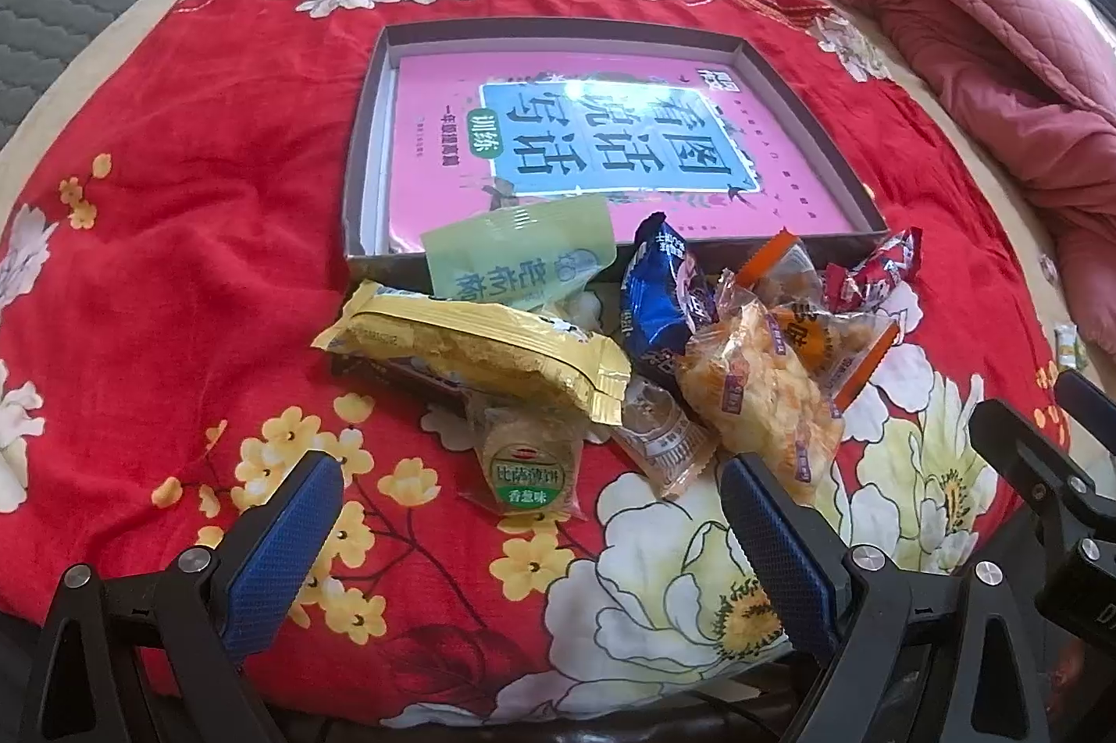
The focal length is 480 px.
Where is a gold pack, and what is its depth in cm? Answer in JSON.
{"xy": [468, 353], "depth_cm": 15.7}
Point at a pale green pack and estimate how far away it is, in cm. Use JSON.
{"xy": [519, 256], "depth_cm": 19.1}
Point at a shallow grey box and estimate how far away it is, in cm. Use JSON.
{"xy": [369, 154], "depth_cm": 24.1}
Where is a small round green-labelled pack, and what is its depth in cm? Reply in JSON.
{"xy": [527, 474], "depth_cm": 16.1}
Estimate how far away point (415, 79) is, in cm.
30.1
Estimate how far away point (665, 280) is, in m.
0.184
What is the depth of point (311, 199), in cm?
24.1
